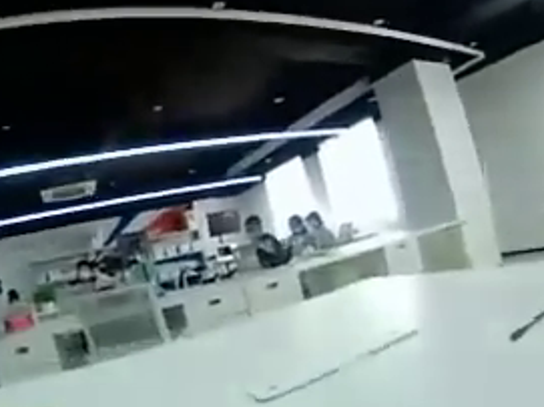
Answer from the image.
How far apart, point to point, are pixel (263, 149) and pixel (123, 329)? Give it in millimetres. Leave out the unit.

4516

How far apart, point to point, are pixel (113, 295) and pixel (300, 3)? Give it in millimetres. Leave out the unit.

2762

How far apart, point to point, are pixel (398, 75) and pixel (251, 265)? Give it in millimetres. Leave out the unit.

2863

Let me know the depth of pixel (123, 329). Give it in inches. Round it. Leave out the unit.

80

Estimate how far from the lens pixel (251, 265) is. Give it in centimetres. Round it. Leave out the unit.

384

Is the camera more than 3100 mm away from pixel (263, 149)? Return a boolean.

True

